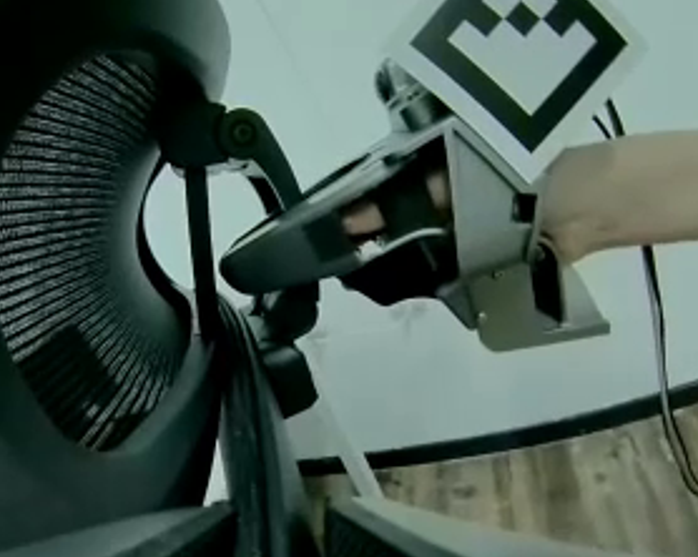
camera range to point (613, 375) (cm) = 101.7
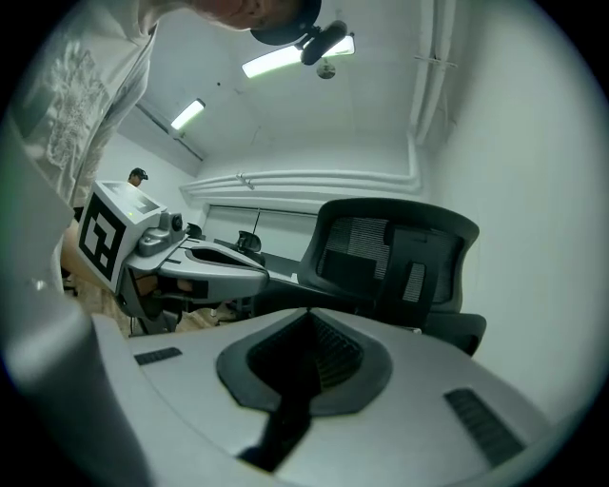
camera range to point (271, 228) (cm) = 257.8
